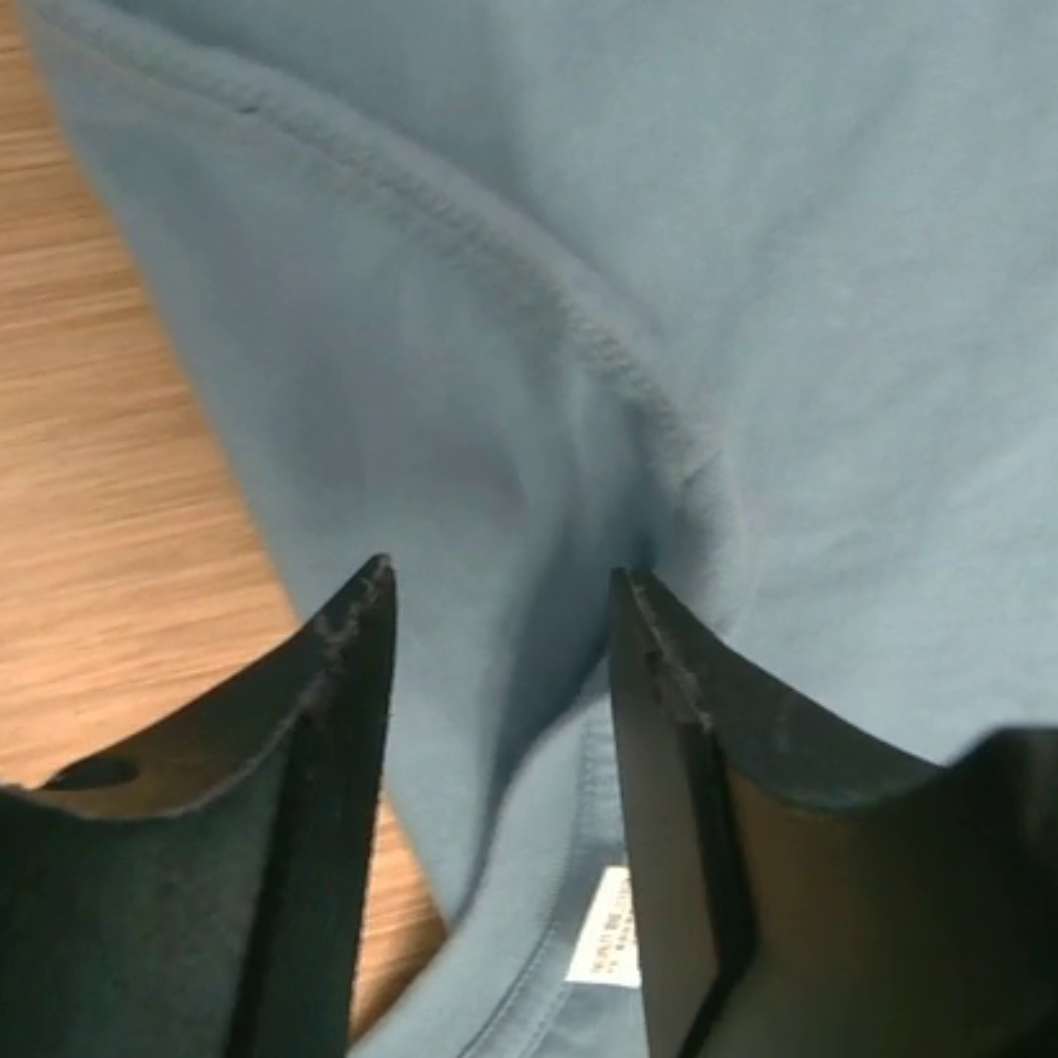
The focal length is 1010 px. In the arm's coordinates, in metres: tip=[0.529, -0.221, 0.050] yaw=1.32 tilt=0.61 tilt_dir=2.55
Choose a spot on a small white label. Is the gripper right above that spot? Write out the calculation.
Small white label: pixel (604, 923)
Where the gripper would land: (473, 510)
Offset right in the image ≈ 0.025 m
Offset up in the image ≈ -0.092 m
Image right, in the arm's axes = (cos(yaw), sin(yaw)) = (cos(1.32), sin(1.32)) = (0.248, 0.969)
Image up, in the arm's axes = (-sin(yaw), cos(yaw)) = (-0.969, 0.248)
Move = offset right × image right + offset up × image up = 0.025 × (0.248, 0.969) + (-0.092) × (-0.969, 0.248) = (0.095, 0.001) m
Target = tip + move = (0.529, -0.221) + (0.095, 0.001) = (0.624, -0.220) m
Length of the move = √(0.095² + 0.001²) = 0.095 m
Lined up (within 0.02 m)? 0.095 ≥ 0.02, so no
